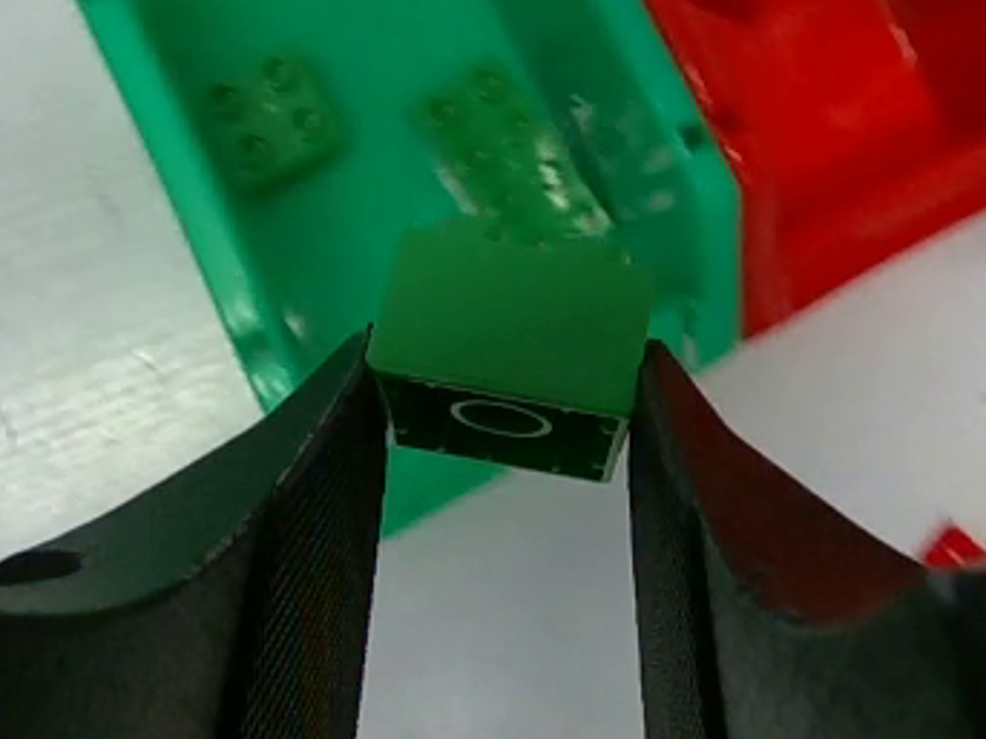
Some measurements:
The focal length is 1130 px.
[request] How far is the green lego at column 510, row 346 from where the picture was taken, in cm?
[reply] 13.5 cm or so.
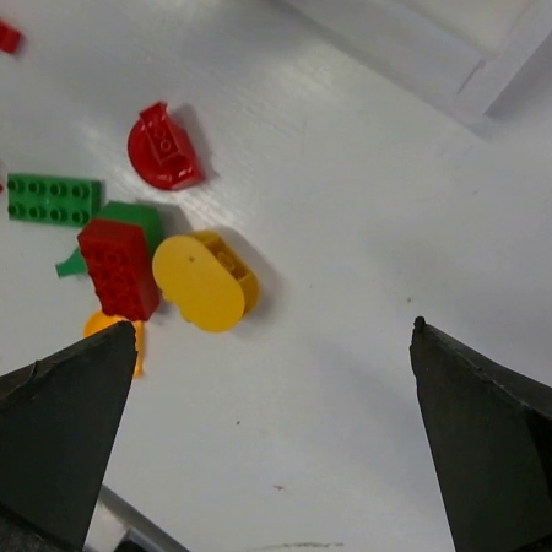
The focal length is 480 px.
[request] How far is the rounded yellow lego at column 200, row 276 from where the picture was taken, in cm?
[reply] 27.5 cm or so.
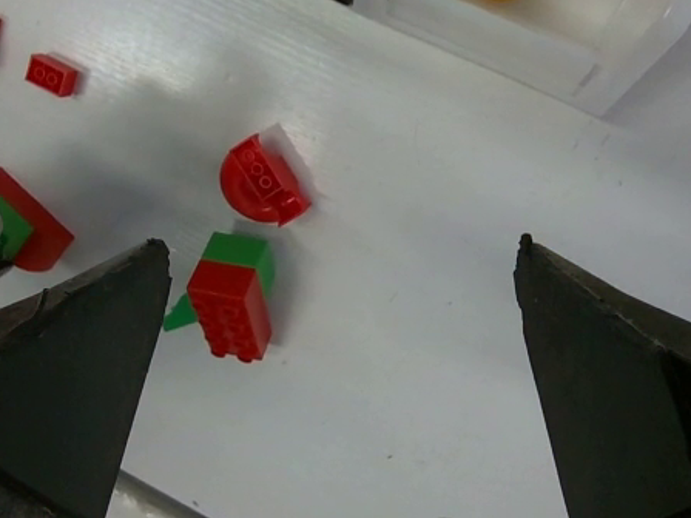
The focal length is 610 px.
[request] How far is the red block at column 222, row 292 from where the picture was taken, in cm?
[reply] 30.4 cm or so.
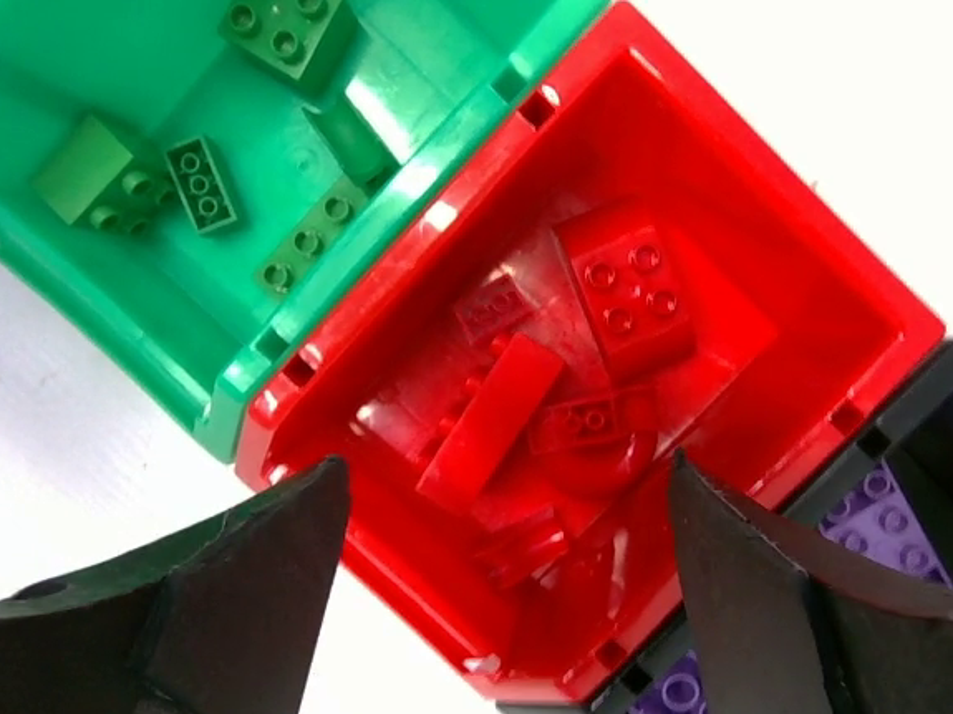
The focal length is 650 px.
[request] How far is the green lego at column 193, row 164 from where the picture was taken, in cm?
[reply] 23.1 cm or so.
